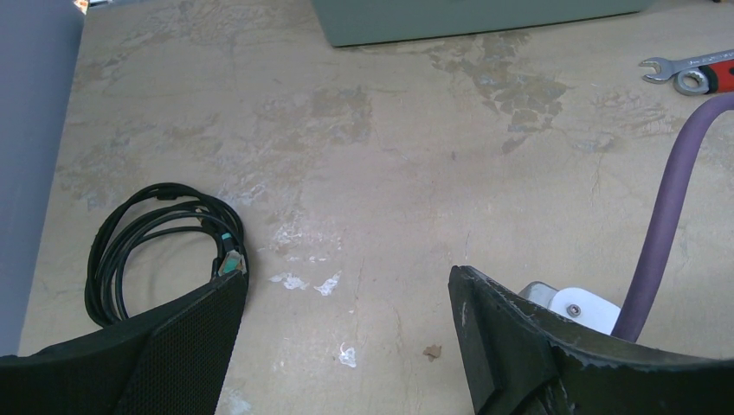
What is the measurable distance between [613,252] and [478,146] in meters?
0.169

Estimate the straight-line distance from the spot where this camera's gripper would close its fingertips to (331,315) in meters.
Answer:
0.230

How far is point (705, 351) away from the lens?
1.057 ft

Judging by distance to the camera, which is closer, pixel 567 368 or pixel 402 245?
pixel 567 368

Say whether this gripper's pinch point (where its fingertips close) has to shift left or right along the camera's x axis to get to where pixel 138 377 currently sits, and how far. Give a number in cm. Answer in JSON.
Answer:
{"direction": "left", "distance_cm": 4.0}

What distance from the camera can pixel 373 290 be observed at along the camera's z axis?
1.204 ft

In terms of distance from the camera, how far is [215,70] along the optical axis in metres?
0.487

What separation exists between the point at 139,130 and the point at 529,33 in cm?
50.0

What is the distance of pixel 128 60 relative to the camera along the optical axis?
50.9 cm

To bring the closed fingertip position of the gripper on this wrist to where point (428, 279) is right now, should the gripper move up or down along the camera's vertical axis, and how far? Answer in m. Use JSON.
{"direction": "down", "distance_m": 0.045}

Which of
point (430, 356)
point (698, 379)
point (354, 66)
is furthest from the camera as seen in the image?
point (354, 66)

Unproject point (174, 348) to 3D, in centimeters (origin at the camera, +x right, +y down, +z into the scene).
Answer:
(-4.8, 3.4, 8.9)

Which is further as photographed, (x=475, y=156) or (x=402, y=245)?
(x=475, y=156)

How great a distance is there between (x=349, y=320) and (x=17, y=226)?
389 millimetres

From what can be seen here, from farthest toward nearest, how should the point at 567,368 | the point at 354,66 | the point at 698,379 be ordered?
the point at 354,66, the point at 567,368, the point at 698,379

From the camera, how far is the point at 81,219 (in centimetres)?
42.7

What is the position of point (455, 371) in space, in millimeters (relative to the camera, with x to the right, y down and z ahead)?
(76, 146, 335)

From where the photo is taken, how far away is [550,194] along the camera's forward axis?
0.385 metres

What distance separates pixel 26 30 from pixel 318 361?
56.3cm

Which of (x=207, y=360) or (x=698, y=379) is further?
(x=207, y=360)

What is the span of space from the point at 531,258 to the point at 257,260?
10.87 inches

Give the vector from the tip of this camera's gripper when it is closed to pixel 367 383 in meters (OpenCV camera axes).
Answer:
(0.003, 0.134, 0.190)

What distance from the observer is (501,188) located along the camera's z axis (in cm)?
39.2

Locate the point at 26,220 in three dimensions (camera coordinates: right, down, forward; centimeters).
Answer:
(-39.6, 1.3, 42.3)

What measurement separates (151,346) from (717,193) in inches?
19.27

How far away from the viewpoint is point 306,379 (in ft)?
1.129

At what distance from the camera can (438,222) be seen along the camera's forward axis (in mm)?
385
